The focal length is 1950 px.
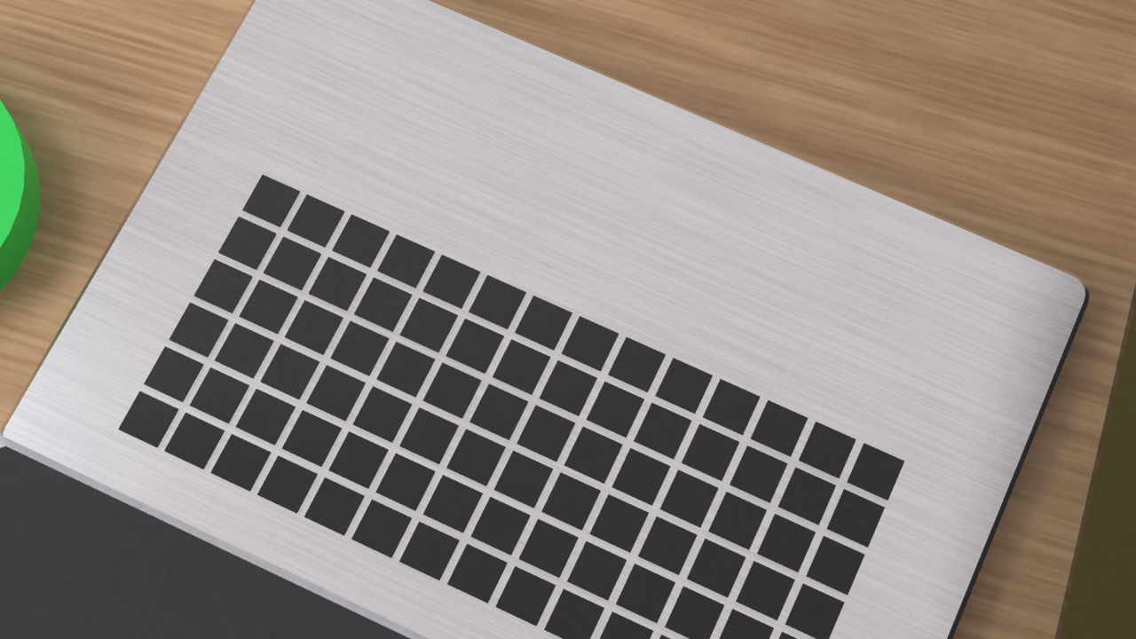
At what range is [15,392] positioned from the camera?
28.50 inches

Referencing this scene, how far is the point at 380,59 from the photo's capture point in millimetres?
757

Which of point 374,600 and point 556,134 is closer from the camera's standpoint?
point 374,600

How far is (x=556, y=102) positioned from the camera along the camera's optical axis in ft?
2.47

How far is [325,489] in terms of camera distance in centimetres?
70.0

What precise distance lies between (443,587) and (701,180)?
7.21 inches

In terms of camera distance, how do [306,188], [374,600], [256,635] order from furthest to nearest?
[306,188] > [374,600] > [256,635]

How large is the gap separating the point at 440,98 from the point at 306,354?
0.11 meters

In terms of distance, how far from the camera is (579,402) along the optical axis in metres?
0.71

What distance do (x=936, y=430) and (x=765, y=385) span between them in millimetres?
64

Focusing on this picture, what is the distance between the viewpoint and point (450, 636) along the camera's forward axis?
68.4cm

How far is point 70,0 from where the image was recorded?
30.60 inches

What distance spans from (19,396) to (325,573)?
5.20 inches

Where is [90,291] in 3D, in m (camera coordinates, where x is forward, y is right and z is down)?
(0.724, -0.178, -0.010)

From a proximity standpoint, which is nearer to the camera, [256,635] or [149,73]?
[256,635]

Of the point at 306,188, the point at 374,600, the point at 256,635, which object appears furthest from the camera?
the point at 306,188

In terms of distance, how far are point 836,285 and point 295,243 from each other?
0.20 metres

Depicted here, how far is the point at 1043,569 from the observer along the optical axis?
0.71m

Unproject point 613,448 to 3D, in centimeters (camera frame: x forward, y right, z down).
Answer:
(70.6, 1.7, 4.7)

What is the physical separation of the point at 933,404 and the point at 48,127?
356 mm

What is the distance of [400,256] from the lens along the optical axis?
28.71 inches

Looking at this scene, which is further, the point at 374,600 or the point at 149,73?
the point at 149,73

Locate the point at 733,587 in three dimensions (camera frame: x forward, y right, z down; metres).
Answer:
(0.691, 0.059, 0.095)
